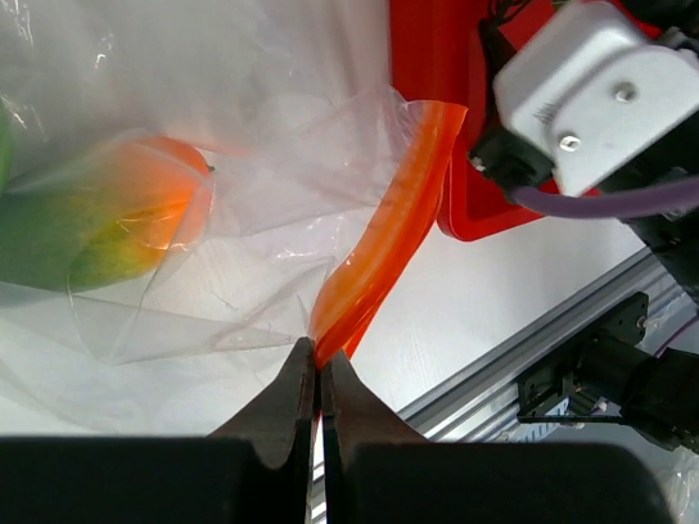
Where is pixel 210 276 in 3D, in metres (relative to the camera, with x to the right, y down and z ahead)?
(-0.089, 0.010, 0.317)

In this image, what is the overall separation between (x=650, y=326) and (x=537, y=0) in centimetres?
44.0

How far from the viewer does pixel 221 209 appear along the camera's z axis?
12.04 inches

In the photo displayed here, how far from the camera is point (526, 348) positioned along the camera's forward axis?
50.9cm

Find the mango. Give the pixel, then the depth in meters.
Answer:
(95, 222), 0.259 meters

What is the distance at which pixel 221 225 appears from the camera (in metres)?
0.310

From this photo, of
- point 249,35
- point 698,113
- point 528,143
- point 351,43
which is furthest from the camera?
point 351,43

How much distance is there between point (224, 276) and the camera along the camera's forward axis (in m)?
0.322

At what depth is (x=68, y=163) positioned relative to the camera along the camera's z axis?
249 millimetres

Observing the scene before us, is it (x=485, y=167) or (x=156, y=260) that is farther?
(x=156, y=260)

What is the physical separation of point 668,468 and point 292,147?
0.703 metres

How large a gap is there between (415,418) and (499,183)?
0.319 m

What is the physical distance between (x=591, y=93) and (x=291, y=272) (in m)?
0.225

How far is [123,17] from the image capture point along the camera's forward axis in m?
0.241

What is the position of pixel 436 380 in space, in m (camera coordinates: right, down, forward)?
(0.077, 0.107, 0.448)

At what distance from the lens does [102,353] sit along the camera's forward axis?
29.9 cm

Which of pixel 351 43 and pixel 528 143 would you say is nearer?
pixel 528 143

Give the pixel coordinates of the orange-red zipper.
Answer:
[391,222]

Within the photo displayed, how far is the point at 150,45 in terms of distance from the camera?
251mm
